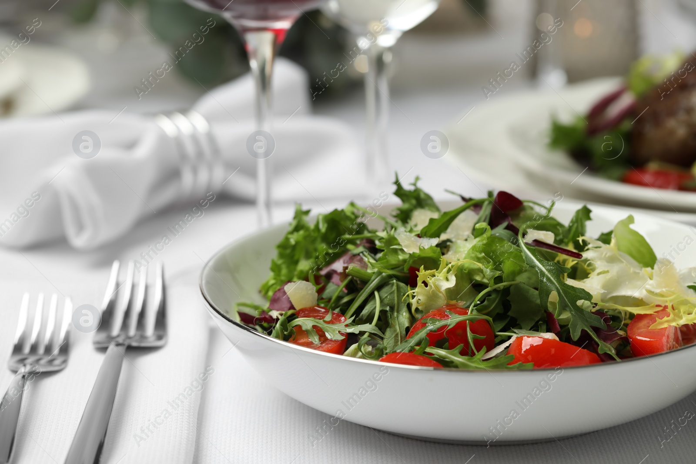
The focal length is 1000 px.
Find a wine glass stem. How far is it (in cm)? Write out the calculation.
Position in the image: (262, 80)
Opposite edges: (261, 30), (264, 226)
Size in pixels = √((264 − 261)² + (226 − 30)²) = 196 px
Actual size ≈ 9.6 cm
Depth = focal length × actual size / size in pixels = 1000 × 9.6 / 196 = 49.0 cm
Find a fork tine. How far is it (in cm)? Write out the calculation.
Position in the image: (124, 302)
Opposite edges: (113, 336), (134, 262)
Size in pixels = √((134 − 113)² + (336 − 262)²) = 77 px
Actual size ≈ 3.2 cm
Depth = focal length × actual size / size in pixels = 1000 × 3.2 / 77 = 41.6 cm
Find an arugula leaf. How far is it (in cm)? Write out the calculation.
Position in the image: (565, 298)
Opposite edges: (519, 232), (617, 359)
Size in pixels = √((617 − 519)² + (359 − 232)²) = 160 px
Actual size ≈ 5.4 cm
Depth = focal length × actual size / size in pixels = 1000 × 5.4 / 160 = 33.8 cm
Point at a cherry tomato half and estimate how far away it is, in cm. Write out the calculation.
Position in the image: (457, 330)
Opposite edges: (417, 321), (495, 339)
Size in pixels = √((495 − 417)² + (339 − 321)²) = 80 px
Actual size ≈ 2.7 cm
Depth = focal length × actual size / size in pixels = 1000 × 2.7 / 80 = 33.8 cm
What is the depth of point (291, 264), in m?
0.41
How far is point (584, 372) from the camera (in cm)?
29.8
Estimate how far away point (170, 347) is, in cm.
39.7
